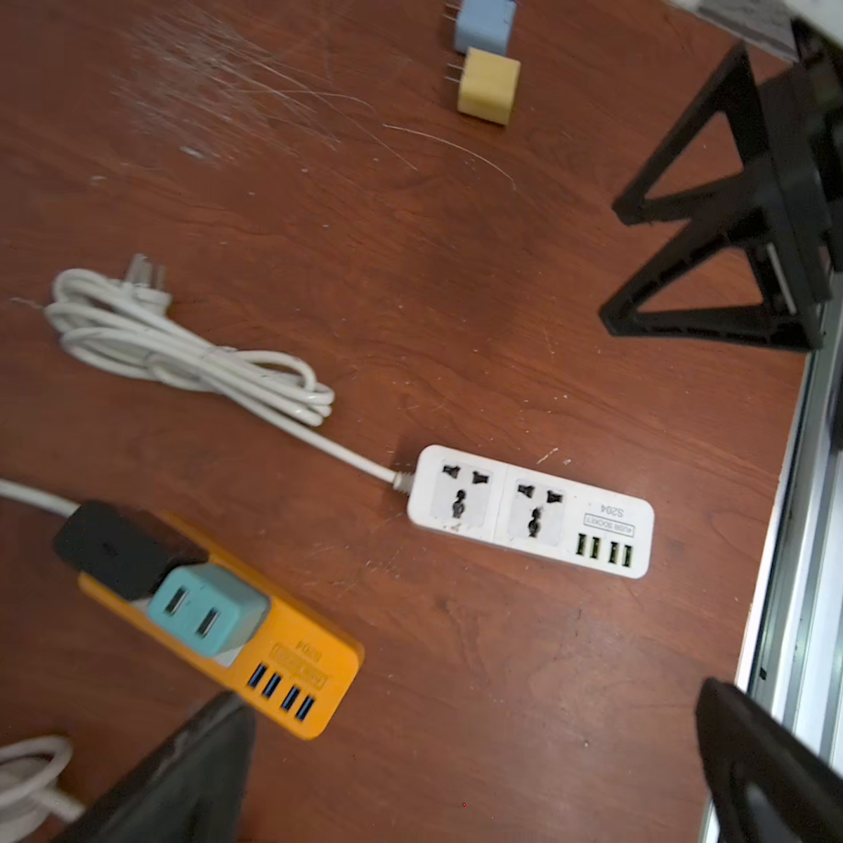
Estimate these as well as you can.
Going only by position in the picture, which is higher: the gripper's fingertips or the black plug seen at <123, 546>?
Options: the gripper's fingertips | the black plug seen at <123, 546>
the black plug seen at <123, 546>
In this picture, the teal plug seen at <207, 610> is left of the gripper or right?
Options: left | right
left
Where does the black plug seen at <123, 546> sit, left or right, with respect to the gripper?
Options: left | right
left
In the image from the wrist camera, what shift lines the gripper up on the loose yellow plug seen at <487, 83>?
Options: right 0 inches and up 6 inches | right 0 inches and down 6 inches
right 0 inches and up 6 inches
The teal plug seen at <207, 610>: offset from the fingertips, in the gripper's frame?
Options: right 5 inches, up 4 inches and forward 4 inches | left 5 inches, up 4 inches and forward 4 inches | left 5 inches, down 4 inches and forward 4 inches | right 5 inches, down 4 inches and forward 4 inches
left 5 inches, down 4 inches and forward 4 inches
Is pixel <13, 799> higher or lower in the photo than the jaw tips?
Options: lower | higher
lower
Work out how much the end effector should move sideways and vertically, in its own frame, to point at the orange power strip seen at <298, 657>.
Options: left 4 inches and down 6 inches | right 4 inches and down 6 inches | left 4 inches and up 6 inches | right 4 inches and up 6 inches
left 4 inches and down 6 inches
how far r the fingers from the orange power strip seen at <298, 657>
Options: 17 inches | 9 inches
9 inches
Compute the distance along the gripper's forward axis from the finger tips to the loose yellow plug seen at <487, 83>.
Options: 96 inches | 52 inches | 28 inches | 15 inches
15 inches
